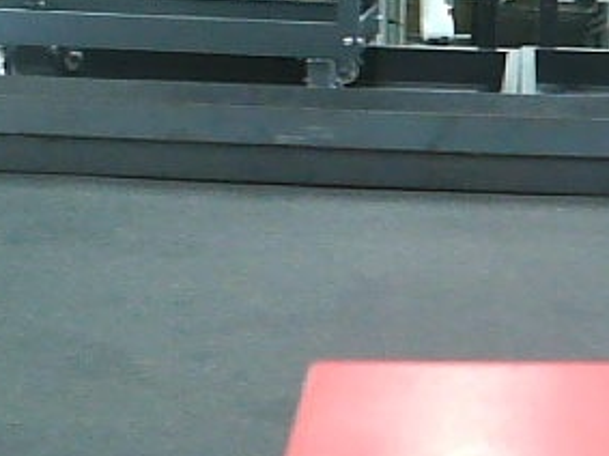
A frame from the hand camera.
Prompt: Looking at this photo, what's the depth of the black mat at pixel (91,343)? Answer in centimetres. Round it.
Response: From where the picture was taken, the black mat at pixel (91,343) is about 73 centimetres away.

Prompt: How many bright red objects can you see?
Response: Just one.

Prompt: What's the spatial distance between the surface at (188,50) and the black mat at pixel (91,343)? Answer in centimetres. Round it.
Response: Going straight from the surface at (188,50) to the black mat at pixel (91,343) covers 104 centimetres.

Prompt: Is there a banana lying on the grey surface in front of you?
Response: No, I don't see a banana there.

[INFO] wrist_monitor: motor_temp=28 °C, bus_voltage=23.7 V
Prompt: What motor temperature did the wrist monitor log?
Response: 28 °C

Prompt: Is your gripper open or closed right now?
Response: I can't tell, because no gripper fingers or jaws are clearly visible in this view.

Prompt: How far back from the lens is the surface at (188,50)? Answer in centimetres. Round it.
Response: The picture puts the surface at (188,50) at a depth of 171 centimetres.

